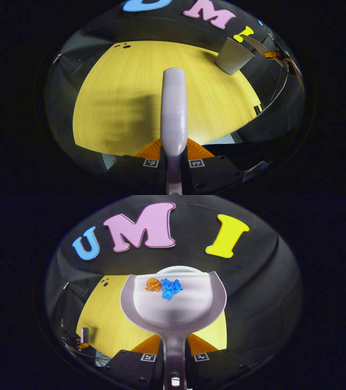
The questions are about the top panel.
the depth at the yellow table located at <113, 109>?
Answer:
20 cm
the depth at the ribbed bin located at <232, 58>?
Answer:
33 cm
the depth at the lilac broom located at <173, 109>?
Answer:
11 cm
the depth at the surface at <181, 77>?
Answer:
13 cm
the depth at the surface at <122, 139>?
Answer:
17 cm
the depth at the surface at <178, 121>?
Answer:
11 cm
